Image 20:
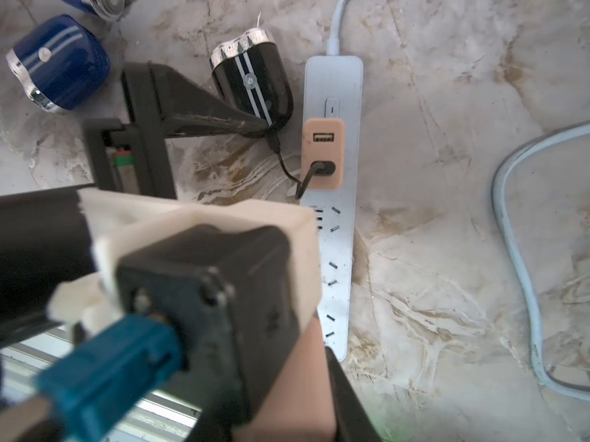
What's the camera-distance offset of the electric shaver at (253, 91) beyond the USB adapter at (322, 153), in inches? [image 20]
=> 1.5 inches
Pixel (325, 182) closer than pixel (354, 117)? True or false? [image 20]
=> true
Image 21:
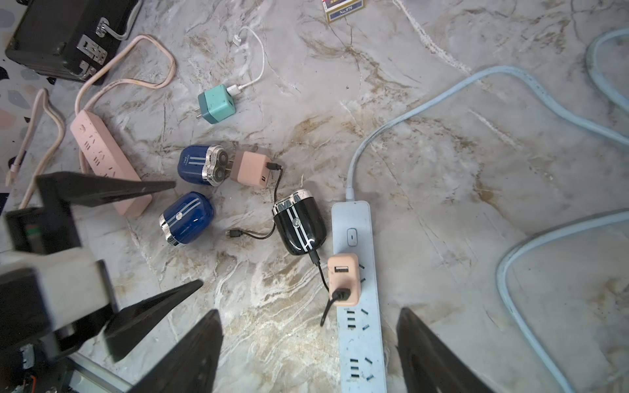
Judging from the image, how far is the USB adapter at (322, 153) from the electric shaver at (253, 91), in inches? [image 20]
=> 3.2 inches
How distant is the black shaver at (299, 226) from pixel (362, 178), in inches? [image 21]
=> 3.9 inches
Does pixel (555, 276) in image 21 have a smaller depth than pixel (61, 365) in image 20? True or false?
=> false
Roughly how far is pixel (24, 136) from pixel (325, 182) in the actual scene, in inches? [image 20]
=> 11.6 inches
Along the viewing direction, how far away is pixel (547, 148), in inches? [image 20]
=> 8.5 inches
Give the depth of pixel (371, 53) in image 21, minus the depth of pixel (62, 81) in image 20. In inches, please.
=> 4.8 inches
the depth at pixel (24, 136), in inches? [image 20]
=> 8.9 inches
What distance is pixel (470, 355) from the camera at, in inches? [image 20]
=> 9.4 inches
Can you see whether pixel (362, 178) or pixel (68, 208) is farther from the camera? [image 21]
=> pixel (362, 178)
